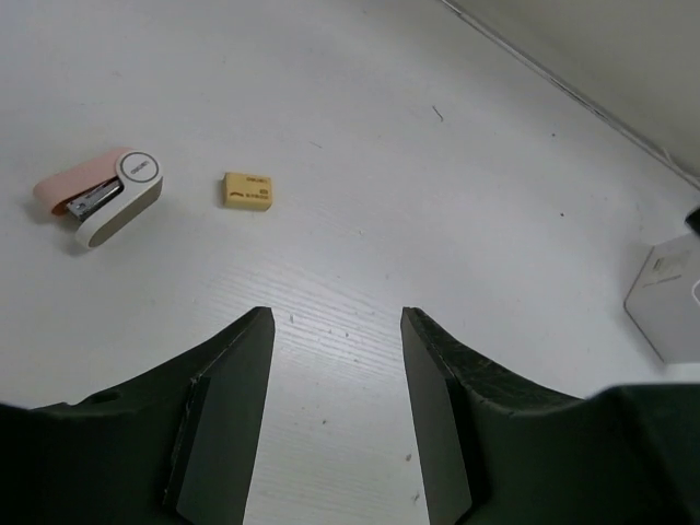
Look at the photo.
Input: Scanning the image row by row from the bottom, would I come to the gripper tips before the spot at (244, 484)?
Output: No.
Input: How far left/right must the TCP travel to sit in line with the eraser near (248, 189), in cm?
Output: 6.7 centimetres to the left.
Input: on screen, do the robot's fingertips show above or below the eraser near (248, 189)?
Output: Below.
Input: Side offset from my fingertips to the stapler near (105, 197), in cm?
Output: 13.8 centimetres to the left.
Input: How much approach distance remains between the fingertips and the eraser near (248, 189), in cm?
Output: About 15.0 centimetres.
